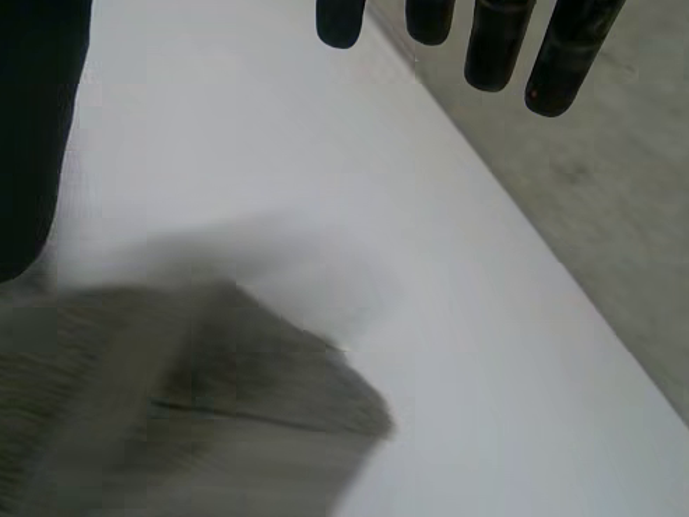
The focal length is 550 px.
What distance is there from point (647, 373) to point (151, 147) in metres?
0.557

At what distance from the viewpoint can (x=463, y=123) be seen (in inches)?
25.97

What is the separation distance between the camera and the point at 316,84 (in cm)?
49.1

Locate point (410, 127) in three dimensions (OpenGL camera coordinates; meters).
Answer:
(0.067, 0.135, -0.567)

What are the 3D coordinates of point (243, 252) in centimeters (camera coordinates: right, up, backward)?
(-6.3, 0.4, -34.2)

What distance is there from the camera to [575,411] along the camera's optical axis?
479 millimetres

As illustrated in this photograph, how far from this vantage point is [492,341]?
456 millimetres

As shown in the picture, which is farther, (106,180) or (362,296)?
(362,296)

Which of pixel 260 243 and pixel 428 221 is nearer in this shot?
pixel 260 243

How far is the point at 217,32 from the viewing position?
1.431 feet

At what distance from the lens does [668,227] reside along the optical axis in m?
0.568

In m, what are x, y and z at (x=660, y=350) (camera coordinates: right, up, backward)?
(0.334, -0.096, -0.598)

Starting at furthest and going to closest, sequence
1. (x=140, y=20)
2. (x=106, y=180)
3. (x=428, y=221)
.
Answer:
(x=428, y=221) → (x=140, y=20) → (x=106, y=180)

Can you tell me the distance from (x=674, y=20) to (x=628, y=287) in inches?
10.59

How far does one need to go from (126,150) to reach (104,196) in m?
0.039

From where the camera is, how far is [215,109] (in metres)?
0.389

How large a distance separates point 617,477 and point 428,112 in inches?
15.75

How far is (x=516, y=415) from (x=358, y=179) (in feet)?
0.724

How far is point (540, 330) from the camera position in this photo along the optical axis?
0.513m

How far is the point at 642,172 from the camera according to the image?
22.43 inches

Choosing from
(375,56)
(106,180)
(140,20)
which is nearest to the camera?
(106,180)

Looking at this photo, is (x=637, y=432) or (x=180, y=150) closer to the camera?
(x=180, y=150)

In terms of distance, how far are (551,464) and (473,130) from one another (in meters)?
0.384
